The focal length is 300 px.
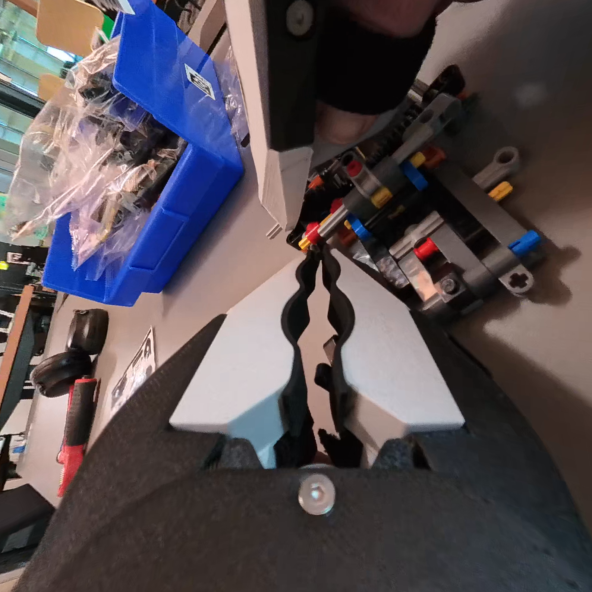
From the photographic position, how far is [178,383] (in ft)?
0.25

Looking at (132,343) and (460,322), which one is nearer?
(460,322)

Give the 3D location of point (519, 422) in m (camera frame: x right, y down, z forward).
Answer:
(0.048, 0.027, 0.061)

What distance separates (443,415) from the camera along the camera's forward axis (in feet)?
0.21

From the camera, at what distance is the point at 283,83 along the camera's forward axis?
0.234 feet

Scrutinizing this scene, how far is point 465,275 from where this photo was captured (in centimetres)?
9.8

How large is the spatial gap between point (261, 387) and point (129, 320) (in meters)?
0.44

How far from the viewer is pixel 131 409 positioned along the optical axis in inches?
2.77

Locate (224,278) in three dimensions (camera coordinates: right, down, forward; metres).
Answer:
(-0.057, -0.015, 0.254)

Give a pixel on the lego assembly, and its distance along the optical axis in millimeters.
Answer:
[427,214], 115 millimeters

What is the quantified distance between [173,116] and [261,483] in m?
0.24

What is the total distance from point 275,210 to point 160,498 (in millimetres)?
109

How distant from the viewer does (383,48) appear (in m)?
0.07

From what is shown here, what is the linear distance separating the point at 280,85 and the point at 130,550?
9.3cm

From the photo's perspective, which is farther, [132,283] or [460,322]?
[132,283]

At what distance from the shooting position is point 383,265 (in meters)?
0.12

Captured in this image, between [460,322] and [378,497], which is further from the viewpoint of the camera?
[460,322]

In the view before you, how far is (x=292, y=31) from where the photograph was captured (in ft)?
0.20
